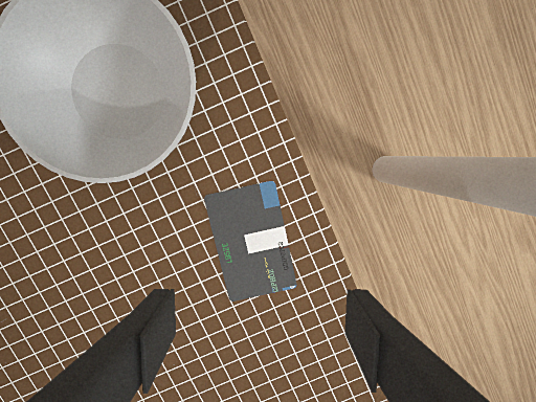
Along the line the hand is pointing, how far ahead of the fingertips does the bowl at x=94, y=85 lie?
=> 10.8 cm
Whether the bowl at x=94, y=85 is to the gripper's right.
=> no
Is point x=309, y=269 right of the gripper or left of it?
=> right
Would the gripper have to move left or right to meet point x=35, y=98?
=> left
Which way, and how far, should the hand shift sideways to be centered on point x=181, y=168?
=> left: 5.8 cm
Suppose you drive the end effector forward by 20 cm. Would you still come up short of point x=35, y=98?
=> no
